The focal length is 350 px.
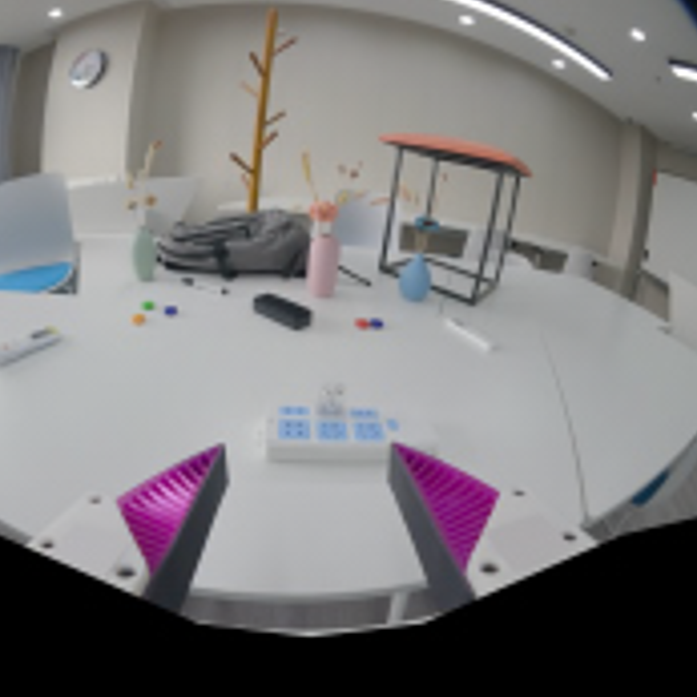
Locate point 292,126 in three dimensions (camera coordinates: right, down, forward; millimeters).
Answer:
(-454, -1932, 2621)

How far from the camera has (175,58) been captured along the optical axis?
80.09 inches

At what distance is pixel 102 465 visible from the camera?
1.057 feet

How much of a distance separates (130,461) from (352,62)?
132.51 inches

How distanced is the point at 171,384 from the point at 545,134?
4.16 metres

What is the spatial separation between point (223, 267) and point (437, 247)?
2711 millimetres

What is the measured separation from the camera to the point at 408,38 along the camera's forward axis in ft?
7.43

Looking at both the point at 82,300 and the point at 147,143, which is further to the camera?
the point at 147,143

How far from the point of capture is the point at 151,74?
205.5 centimetres

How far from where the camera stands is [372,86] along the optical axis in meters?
2.51

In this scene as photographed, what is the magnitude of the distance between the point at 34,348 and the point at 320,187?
288.4 cm

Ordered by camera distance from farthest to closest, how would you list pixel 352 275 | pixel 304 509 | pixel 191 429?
pixel 352 275 > pixel 191 429 > pixel 304 509

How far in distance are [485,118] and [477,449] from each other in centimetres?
351.1

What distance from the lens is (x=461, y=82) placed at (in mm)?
2541

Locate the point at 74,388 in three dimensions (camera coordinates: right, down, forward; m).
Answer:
(-0.414, 0.073, 0.417)

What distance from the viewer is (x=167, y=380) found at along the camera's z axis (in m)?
0.49

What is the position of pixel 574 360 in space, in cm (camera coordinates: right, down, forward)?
(58.9, 4.5, 77.6)

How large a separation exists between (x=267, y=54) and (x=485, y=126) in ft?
8.57

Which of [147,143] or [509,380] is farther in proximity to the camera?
[147,143]

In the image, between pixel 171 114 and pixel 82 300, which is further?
pixel 171 114

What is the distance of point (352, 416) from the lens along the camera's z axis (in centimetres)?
44.6

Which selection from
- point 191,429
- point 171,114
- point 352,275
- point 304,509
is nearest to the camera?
point 304,509

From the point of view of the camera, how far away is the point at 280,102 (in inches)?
98.08
